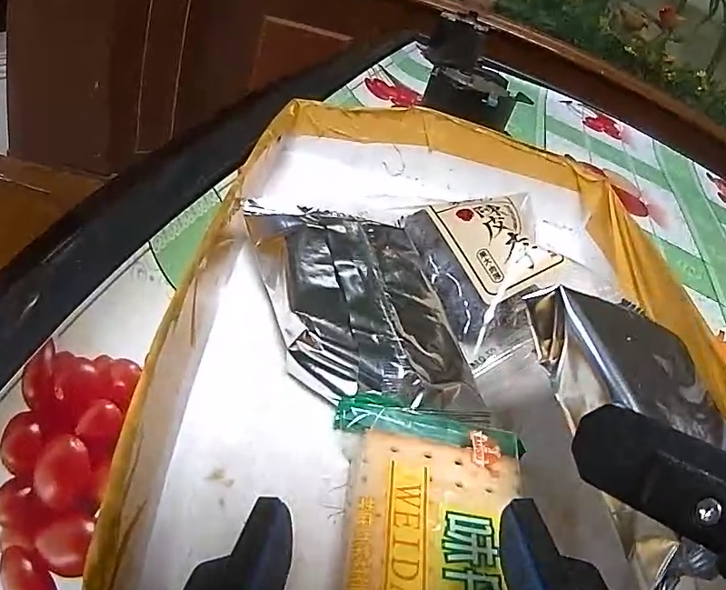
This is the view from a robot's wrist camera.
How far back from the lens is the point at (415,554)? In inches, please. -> 4.9 in
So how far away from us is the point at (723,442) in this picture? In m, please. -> 0.130 m
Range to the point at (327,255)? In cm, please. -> 19.5 cm
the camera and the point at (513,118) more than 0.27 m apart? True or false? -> true
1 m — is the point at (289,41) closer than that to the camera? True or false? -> false
